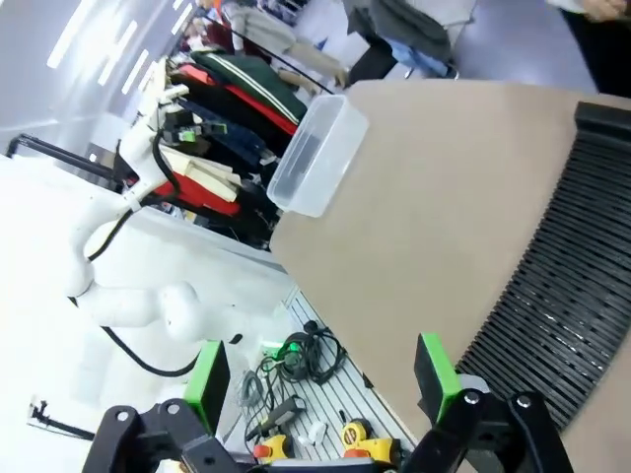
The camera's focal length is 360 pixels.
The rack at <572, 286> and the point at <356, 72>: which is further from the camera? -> The point at <356, 72>
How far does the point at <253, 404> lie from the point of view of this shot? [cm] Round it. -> 109 centimetres
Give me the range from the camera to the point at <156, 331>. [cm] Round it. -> 194 centimetres
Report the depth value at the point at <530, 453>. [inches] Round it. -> 3 inches
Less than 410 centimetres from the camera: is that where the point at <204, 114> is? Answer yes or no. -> Yes
